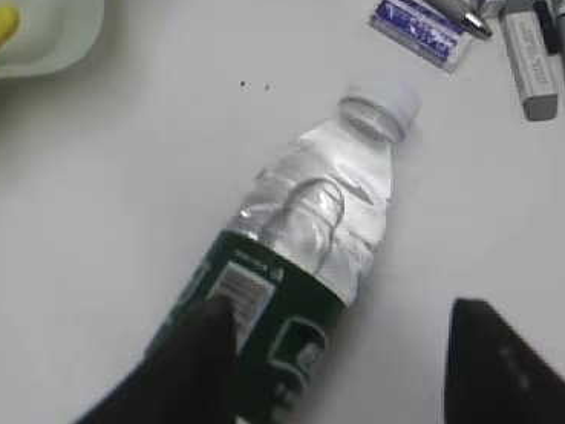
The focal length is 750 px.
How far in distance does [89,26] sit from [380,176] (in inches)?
5.36

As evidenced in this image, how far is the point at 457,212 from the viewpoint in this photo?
34.4 centimetres

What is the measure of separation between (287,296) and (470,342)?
6.90 inches

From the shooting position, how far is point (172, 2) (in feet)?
1.212

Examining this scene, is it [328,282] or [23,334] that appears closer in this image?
[328,282]

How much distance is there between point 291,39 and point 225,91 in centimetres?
4.3

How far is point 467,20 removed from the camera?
0.366m

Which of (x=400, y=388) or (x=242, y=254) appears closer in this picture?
(x=242, y=254)

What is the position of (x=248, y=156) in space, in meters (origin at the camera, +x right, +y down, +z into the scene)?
(-0.016, -0.025, 0.348)

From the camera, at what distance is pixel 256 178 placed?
320 millimetres

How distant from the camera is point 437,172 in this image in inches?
13.74

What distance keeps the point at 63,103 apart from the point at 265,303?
149mm

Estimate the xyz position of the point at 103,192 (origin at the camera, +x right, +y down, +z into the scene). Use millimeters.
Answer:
(-79, -9, 340)

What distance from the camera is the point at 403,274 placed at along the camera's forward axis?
1.098 ft

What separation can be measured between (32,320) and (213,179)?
95mm

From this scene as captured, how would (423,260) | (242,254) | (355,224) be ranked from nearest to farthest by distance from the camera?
(242,254) < (355,224) < (423,260)

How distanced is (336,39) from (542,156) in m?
0.115

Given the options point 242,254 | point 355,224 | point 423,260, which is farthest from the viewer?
point 423,260

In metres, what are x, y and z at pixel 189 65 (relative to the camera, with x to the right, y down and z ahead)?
(-0.045, -0.071, 0.360)

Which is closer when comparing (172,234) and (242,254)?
(242,254)

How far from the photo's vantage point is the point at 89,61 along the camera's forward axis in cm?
35.8

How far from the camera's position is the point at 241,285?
10.79 inches

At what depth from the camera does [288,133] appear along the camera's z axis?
0.351 meters
